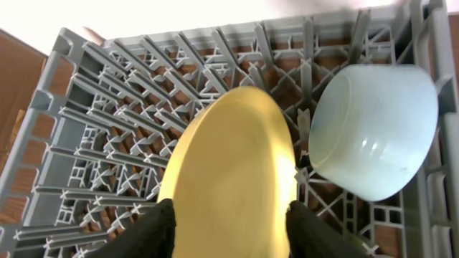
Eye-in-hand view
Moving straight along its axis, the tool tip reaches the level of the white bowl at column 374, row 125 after 0.073 m.
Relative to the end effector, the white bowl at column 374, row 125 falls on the right.
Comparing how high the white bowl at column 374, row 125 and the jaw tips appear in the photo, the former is higher.
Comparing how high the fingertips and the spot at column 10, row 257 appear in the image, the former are higher.
